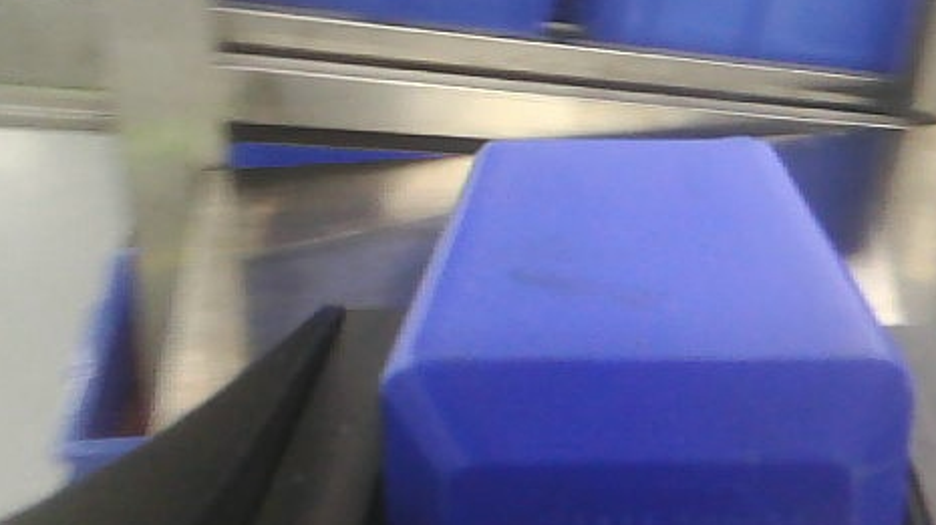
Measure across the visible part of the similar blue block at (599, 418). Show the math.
True span ≈ 4.1 cm
Opposite edges: (385, 418), (908, 418)
Span in the image = 908 − 385 = 523 px
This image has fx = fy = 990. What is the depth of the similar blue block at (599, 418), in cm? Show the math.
Depth = focal length × true span / span in the image = 990 × 4.1 / 523 = 7.8 cm
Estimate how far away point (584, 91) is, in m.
0.778
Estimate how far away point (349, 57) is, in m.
0.708
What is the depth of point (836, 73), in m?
0.885
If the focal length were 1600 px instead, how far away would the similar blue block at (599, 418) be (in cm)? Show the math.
Depth = focal length × true span / span in the image = 1600 × 4.1 / 523 = 12.5 cm
